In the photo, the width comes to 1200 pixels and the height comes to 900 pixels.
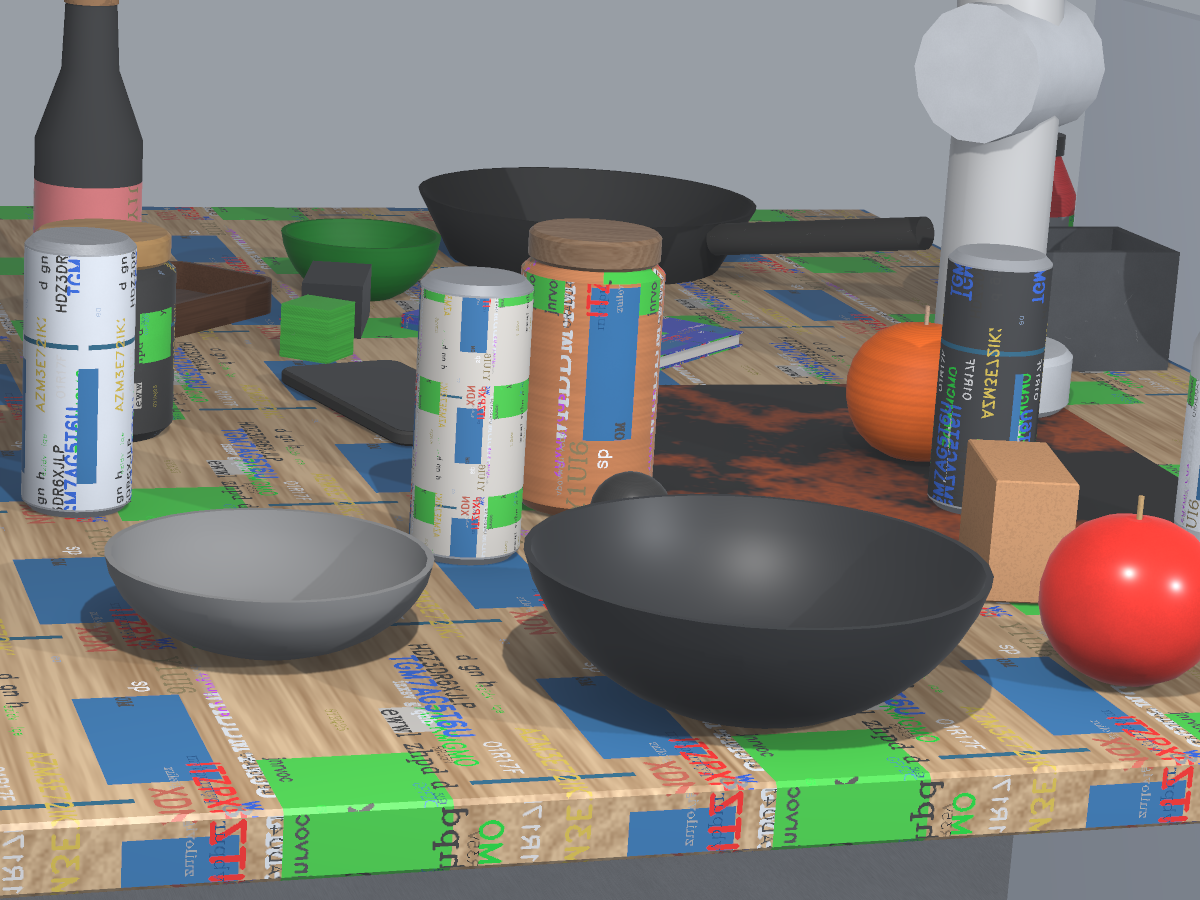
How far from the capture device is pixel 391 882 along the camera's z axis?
340.9 centimetres

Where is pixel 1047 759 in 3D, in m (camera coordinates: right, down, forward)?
(0.180, 0.124, 1.243)

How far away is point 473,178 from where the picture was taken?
2268 millimetres

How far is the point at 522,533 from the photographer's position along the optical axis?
1.513 metres

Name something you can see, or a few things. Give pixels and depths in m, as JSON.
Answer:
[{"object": "box", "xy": [1016, 512], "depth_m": 1.433}, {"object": "block", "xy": [317, 329], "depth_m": 1.837}]

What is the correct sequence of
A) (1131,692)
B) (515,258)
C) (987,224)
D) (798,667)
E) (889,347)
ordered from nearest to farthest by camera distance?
(798,667), (1131,692), (889,347), (987,224), (515,258)

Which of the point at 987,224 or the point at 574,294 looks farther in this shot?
the point at 987,224

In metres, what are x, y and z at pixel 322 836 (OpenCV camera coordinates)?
(-0.103, 0.143, 1.147)

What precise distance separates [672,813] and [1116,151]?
4.565ft

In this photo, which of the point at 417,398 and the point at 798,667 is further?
the point at 417,398

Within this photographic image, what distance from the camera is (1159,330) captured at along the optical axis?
195.1 centimetres

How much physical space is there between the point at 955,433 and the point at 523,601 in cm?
28.8

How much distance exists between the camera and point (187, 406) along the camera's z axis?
5.641 ft

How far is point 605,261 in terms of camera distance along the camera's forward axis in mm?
1506

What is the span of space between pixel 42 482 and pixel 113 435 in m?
0.041

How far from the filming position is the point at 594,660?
1250 mm

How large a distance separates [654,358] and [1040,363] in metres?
0.202

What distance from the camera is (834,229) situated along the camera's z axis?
2050 millimetres
